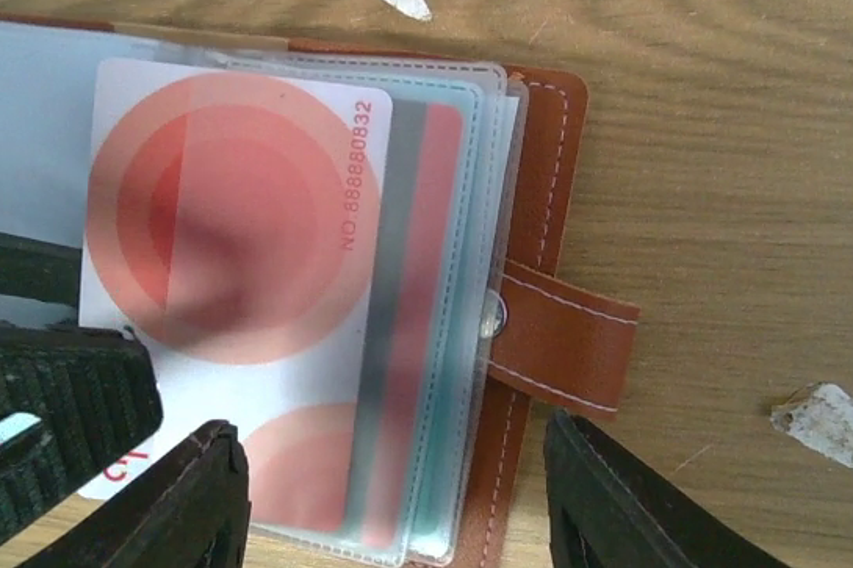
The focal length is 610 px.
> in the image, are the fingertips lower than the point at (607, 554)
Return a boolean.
False.
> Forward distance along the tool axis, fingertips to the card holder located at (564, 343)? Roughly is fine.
Around 2 cm.
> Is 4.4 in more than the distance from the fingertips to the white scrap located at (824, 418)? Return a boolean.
True
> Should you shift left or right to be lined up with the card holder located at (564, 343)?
Right.
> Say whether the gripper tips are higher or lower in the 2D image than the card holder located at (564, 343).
Lower.
